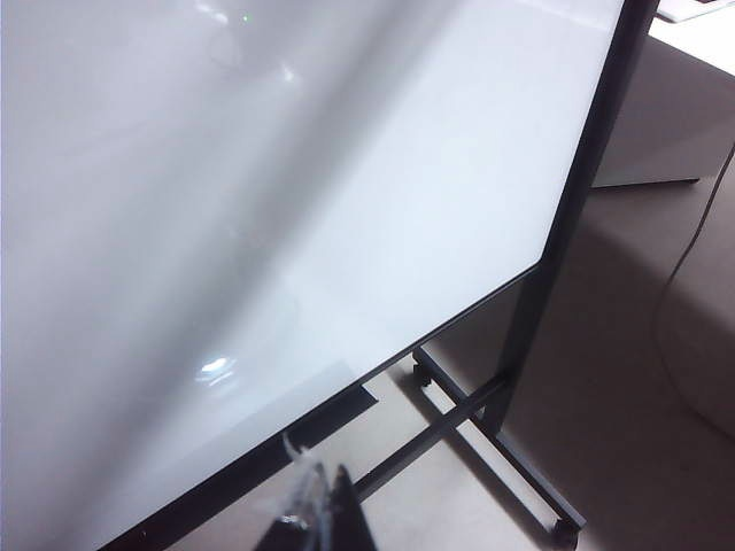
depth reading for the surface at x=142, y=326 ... 0.360 m
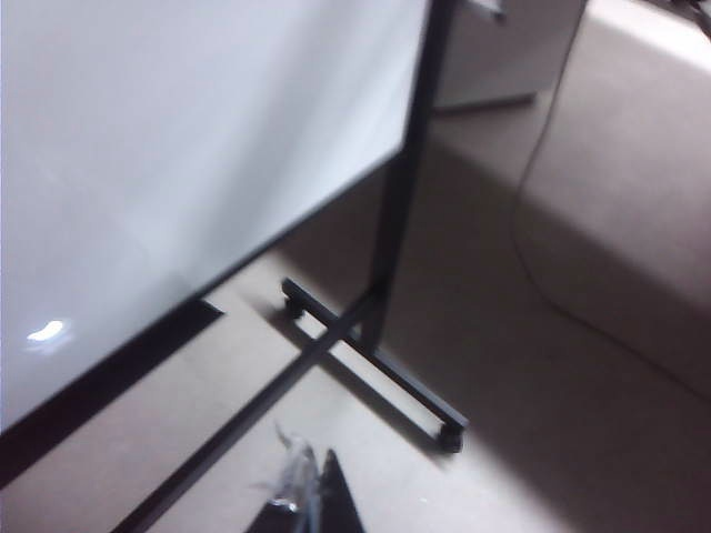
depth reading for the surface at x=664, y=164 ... 1.728 m
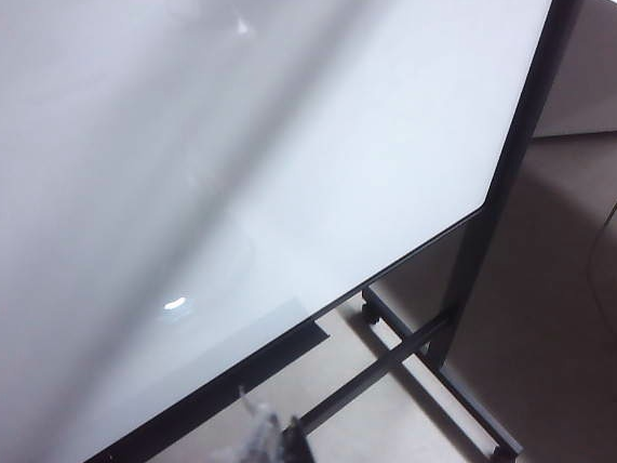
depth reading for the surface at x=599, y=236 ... 1.520 m
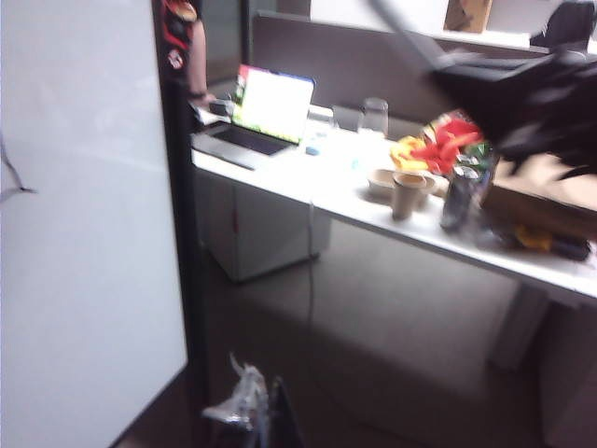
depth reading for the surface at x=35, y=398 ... 0.455 m
